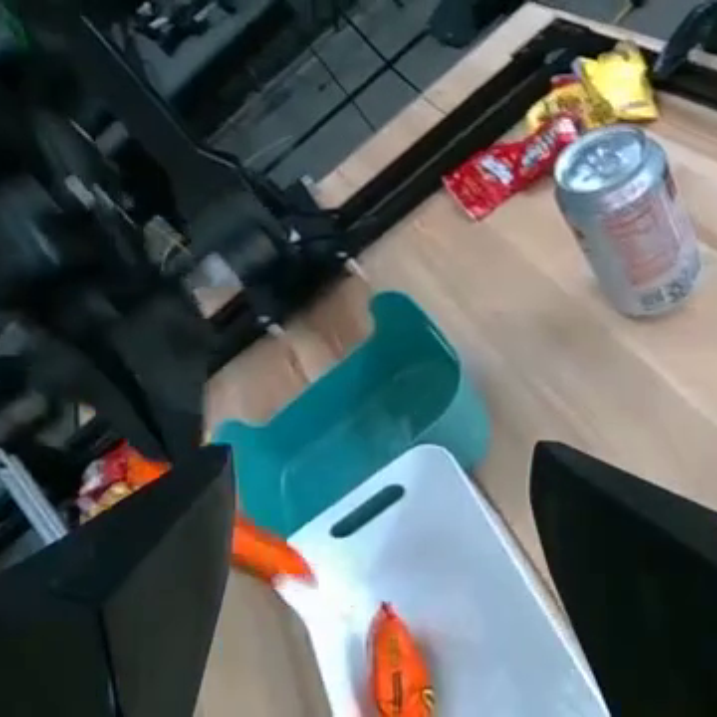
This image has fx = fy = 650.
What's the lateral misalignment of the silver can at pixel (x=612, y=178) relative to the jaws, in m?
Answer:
right by 0.150 m
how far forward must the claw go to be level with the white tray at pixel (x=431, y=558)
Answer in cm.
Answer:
26.3 cm
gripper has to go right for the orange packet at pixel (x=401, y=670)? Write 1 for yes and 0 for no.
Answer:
1
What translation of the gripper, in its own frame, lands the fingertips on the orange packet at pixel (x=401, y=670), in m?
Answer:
right by 0.029 m, down by 0.245 m, forward by 0.191 m
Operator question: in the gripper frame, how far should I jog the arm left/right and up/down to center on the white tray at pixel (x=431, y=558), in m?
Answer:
right by 0.055 m, down by 0.222 m
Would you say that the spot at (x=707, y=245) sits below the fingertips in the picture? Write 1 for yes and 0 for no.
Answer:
0
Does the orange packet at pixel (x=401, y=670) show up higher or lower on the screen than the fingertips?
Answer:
lower
